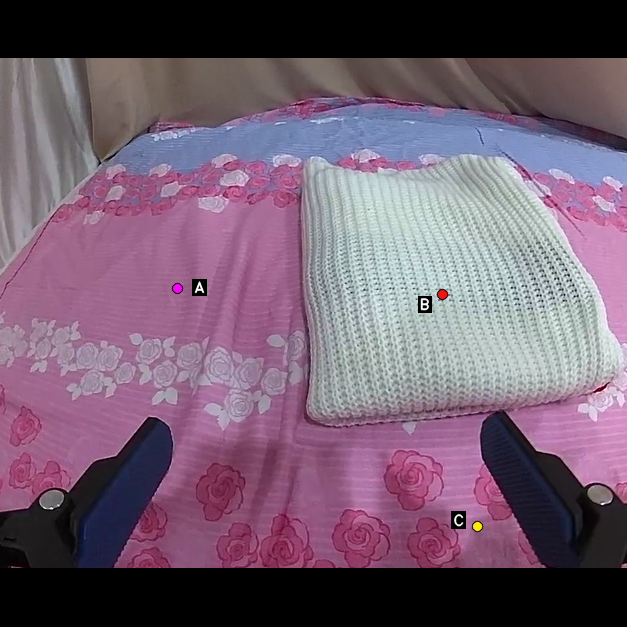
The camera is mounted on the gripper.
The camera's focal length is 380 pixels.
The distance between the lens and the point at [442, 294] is 22.7cm.
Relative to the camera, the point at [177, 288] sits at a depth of 32.9cm.
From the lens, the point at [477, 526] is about 18.5cm away.
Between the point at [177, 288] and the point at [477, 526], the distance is 30.3cm.
